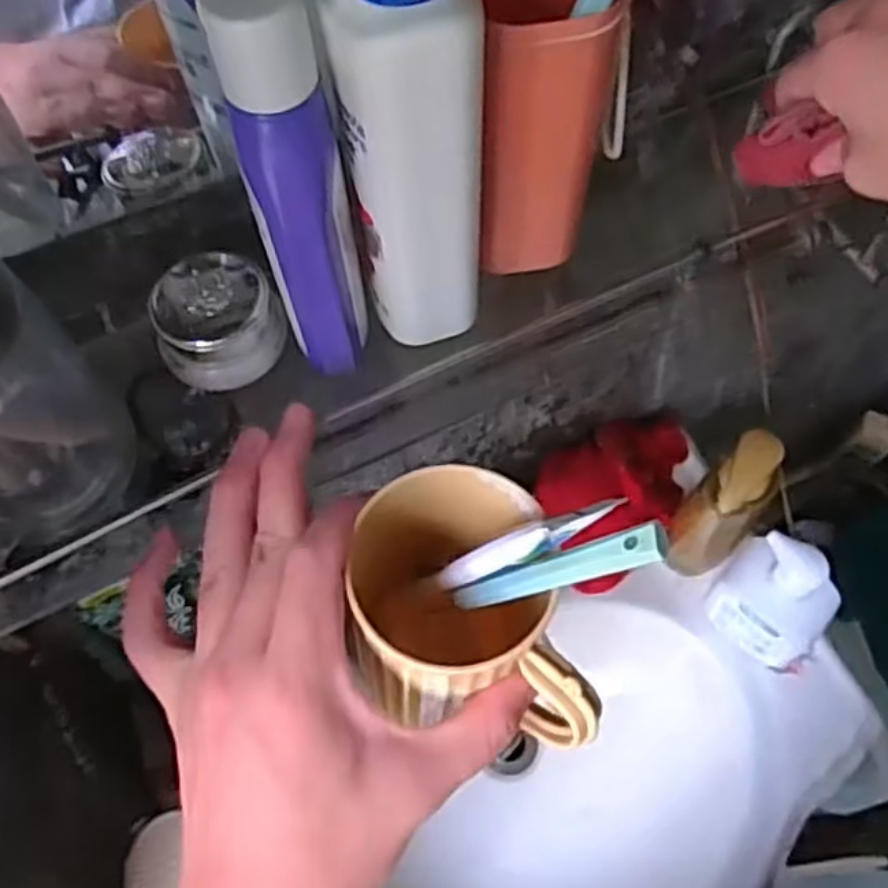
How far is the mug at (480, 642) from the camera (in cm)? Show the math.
Opposite edges: (432, 465), (432, 725)
Actual size ≈ 11.1 cm
Size in the image = 725 - 465 = 260 px
Focal length ≈ 840 px
Distance = focal length * actual size / size in the image = 840 * 11.1 / 260 = 35.9 cm
